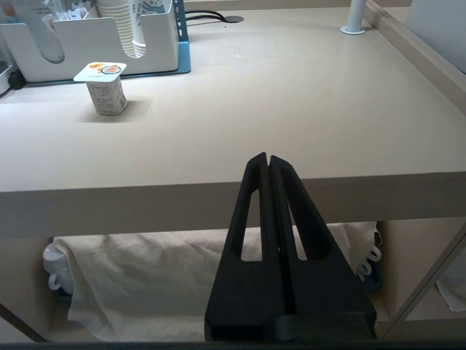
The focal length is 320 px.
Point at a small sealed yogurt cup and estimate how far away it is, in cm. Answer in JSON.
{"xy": [105, 89], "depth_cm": 46.0}
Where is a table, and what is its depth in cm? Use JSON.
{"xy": [241, 141], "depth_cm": 43.6}
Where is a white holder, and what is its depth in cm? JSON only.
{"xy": [90, 43], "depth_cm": 53.7}
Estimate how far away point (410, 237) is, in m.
0.638
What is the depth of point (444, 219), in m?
0.525
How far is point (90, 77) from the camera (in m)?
0.456
